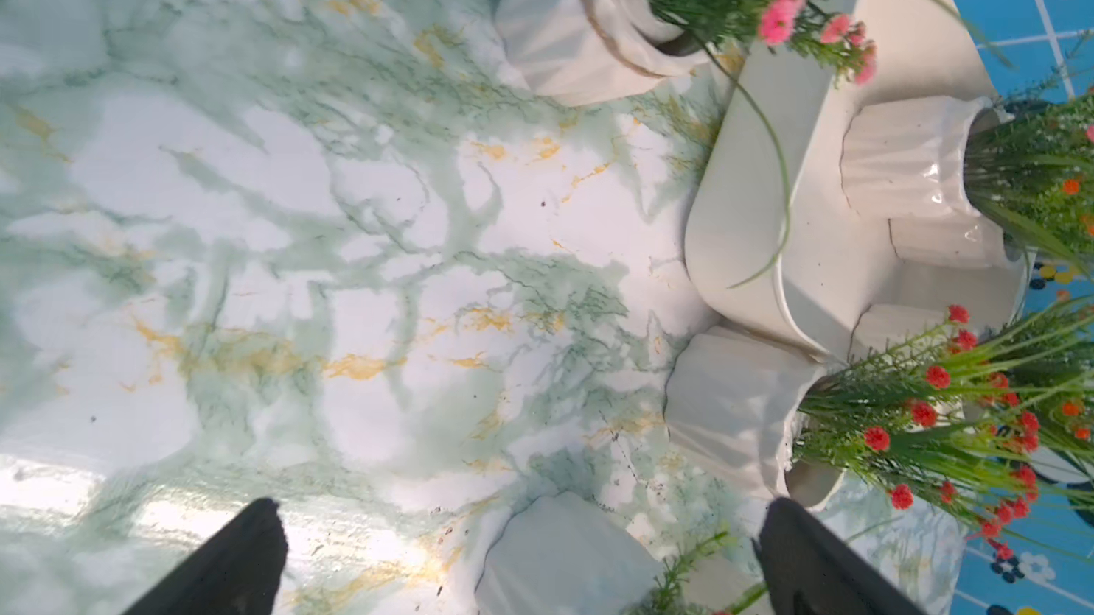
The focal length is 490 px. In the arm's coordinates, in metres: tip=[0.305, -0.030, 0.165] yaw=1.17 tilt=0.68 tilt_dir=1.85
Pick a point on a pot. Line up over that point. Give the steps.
Pot: at (580, 30)
Going straight down, the gripper lands at: (331, 348)
Error right in the picture ≈ 0.086 m
Error up in the picture ≈ 0.127 m
Picture right, in the arm's axes = (cos(yaw), sin(yaw)) = (cos(1.17), sin(1.17)) = (0.390, 0.921)
Picture up, in the arm's axes = (-sin(yaw), cos(yaw)) = (-0.921, 0.390)
Move = error right × picture right + error up × picture up = 0.086 × (0.390, 0.921) + 0.127 × (-0.921, 0.390) = (-0.083, 0.129) m
New position = tip + move = (0.305, -0.030) + (-0.083, 0.129) = (0.222, 0.099) m
Length of the move = √((-0.083)² + 0.129²) = 0.153 m
Lined up before moving (within 0.02 m)? 0.153 ≥ 0.02, so no
